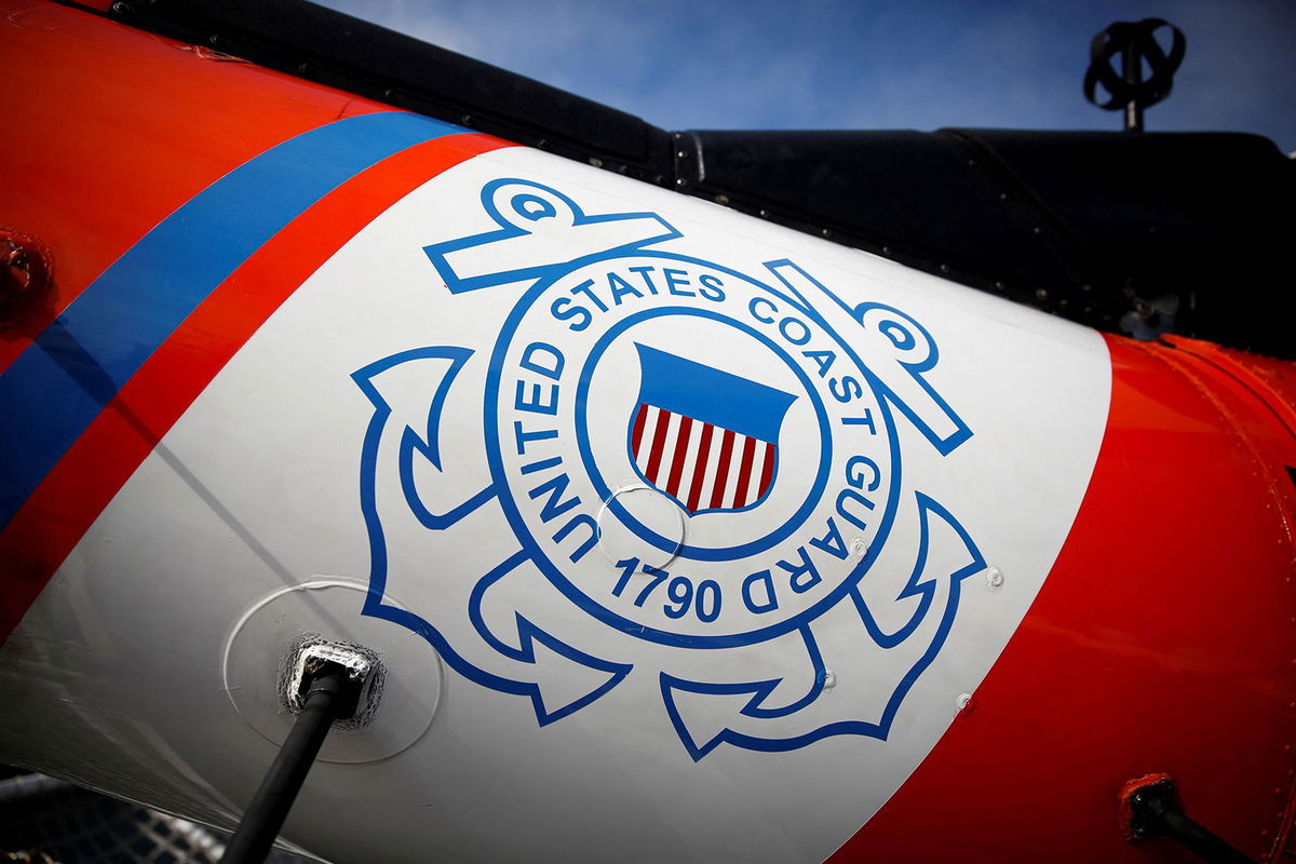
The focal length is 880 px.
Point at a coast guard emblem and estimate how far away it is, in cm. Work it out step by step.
Position in the image: (665, 478)
Opposite edges: (395, 354), (950, 629)
Span in the image = sqrt((950 - 395)^2 + (629 - 354)^2) = 619 px
Real span ≈ 52.6 cm
Distance = focal length * real span / span in the image = 880 * 52.6 / 619 = 74.8 cm
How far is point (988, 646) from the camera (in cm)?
79.3
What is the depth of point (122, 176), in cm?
70.9
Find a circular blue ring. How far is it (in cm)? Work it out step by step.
Position in the image: (571, 589)
Opposite edges: (486, 390), (863, 572)
Span in the image = sqrt((863 - 486)^2 + (572 - 390)^2) = 419 px
Real span ≈ 34.5 cm
Distance = focal length * real span / span in the image = 880 * 34.5 / 419 = 72.5 cm
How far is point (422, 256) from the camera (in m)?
0.749
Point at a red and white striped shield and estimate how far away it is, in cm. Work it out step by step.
Position in the image: (705, 433)
Opposite edges: (635, 346), (767, 493)
Span in the image = sqrt((767 - 635)^2 + (493 - 346)^2) = 198 px
Real span ≈ 17.0 cm
Distance = focal length * real span / span in the image = 880 * 17.0 / 198 = 75.6 cm
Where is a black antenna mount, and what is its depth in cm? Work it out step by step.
Position in the image: (1132, 67)
Opposite edges: (1108, 109), (1161, 19)
Span in the image = sqrt((1161 - 1108)^2 + (109 - 19)^2) = 104 px
Real span ≈ 17.1 cm
Distance = focal length * real span / span in the image = 880 * 17.1 / 104 = 144.7 cm
